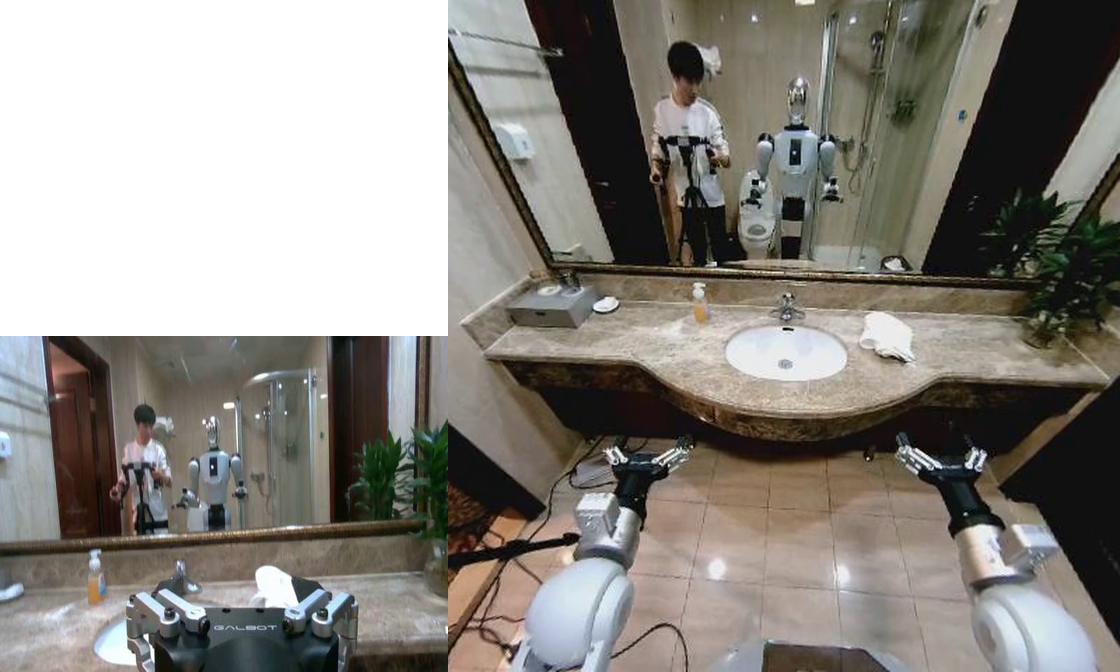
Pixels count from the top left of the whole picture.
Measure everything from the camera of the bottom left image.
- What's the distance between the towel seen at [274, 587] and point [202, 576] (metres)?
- approx. 0.38 m
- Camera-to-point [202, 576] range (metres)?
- approx. 1.02 m
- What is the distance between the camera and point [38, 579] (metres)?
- approx. 1.05 m
